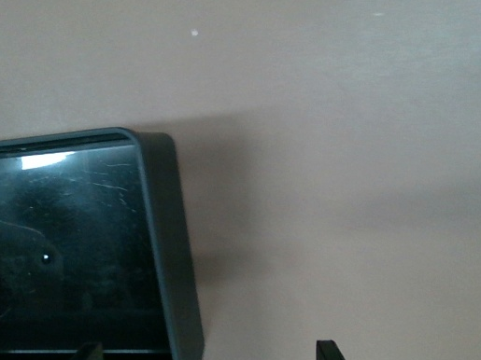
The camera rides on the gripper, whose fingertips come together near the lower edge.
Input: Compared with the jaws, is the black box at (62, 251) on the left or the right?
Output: left
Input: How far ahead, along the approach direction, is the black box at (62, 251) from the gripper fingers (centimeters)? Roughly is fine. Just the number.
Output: 19
